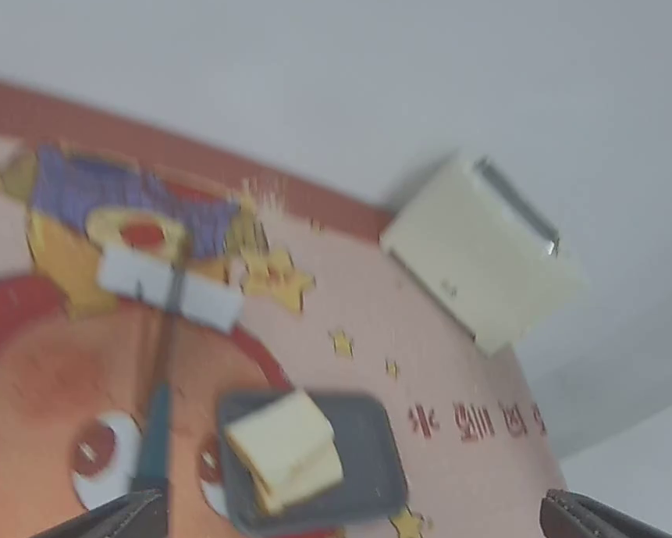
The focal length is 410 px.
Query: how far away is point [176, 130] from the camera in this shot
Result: 44.5 centimeters
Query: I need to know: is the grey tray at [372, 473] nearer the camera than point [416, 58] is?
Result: yes
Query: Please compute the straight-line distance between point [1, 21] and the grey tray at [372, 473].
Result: 60.2 centimeters
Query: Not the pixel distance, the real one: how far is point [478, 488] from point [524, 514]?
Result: 7.7 centimeters
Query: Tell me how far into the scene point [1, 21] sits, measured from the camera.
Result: 31.7 centimeters
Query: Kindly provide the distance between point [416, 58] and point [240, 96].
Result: 21.7 centimeters
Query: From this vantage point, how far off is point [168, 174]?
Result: 46.9 centimeters
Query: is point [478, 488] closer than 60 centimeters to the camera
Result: yes
